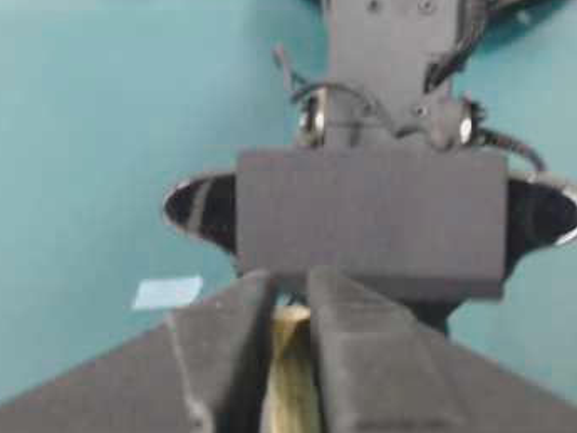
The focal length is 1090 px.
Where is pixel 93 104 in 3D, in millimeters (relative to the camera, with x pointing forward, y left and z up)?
(598, 106, 61)

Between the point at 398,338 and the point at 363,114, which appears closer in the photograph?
the point at 398,338

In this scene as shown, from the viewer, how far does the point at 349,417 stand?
99 millimetres

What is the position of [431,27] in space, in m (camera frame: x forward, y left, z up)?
(0.338, -0.044, 0.058)

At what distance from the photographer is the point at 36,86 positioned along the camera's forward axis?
0.62 metres

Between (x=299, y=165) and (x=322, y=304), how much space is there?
10.8cm

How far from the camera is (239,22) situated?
668 millimetres

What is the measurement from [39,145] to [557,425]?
0.50 metres

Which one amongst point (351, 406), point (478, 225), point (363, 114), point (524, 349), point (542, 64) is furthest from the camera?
point (542, 64)

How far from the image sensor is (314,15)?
671mm

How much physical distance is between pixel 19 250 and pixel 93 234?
34 mm

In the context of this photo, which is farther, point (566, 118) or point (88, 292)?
point (566, 118)

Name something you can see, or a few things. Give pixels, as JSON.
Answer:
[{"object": "rod", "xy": [296, 386]}]

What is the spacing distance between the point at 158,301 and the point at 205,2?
284 millimetres

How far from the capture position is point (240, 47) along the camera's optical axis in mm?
642

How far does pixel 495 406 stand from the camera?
9.6 centimetres

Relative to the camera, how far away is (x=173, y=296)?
1.535 feet

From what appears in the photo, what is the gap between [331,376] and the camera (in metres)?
0.12
